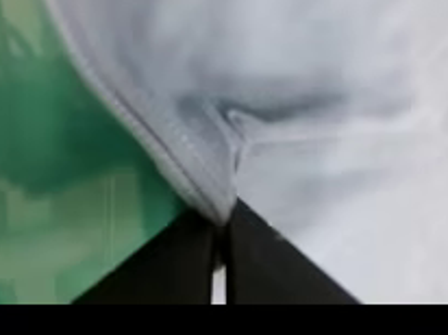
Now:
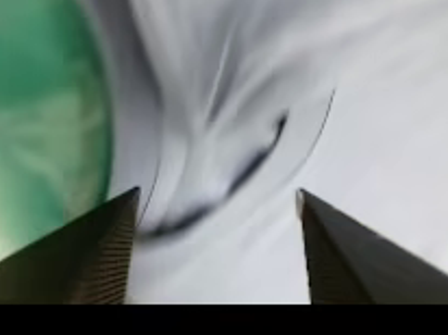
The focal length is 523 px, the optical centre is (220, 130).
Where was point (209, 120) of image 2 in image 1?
moved
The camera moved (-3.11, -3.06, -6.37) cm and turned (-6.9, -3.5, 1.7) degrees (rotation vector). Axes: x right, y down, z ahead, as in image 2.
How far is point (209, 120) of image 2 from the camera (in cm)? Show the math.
In image 1: it moved, so can't triangulate
Depth ≈ 26.5 cm
